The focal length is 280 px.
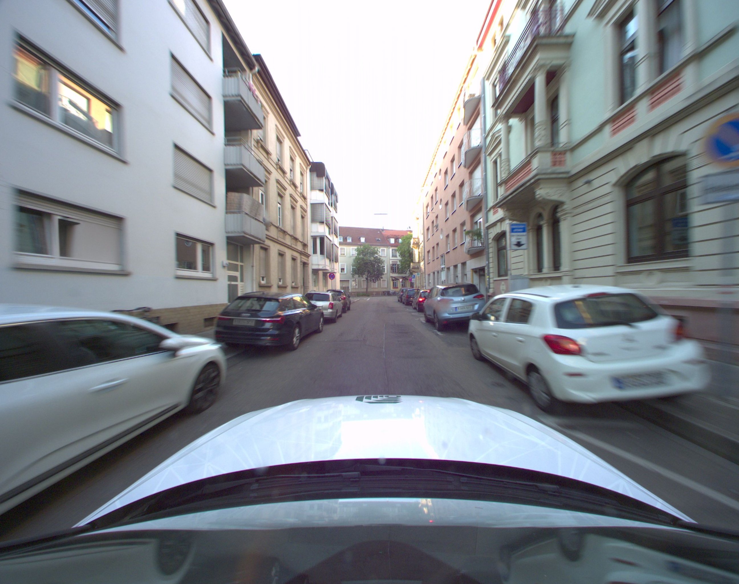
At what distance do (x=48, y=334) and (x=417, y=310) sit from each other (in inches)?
671

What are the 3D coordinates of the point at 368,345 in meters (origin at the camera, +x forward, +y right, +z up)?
(7.34, -0.17, -1.45)

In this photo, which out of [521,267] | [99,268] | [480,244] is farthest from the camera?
[480,244]

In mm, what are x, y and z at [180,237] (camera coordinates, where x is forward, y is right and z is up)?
(8668, -6106, 1650)

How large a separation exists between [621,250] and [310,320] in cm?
850

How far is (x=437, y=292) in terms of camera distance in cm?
1034

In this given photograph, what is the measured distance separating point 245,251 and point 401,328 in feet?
26.7

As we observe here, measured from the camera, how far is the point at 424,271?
35766mm

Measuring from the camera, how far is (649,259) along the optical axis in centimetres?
617

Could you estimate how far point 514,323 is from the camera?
13.2 ft

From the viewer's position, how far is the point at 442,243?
25448 mm

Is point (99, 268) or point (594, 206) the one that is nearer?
point (99, 268)

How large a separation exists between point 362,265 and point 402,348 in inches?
2118

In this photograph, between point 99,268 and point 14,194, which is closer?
point 14,194

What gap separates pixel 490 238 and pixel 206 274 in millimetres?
13086

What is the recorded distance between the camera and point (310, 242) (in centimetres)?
2423

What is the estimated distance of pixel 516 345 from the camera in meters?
3.91

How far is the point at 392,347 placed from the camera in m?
7.11

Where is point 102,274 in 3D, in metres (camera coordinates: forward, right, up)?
(6.14, -6.04, 0.34)

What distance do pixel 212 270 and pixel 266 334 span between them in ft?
18.3

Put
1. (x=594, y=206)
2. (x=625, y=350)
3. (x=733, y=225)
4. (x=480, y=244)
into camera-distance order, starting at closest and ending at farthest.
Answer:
(x=625, y=350)
(x=733, y=225)
(x=594, y=206)
(x=480, y=244)

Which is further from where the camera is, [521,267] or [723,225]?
[521,267]

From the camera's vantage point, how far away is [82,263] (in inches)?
229
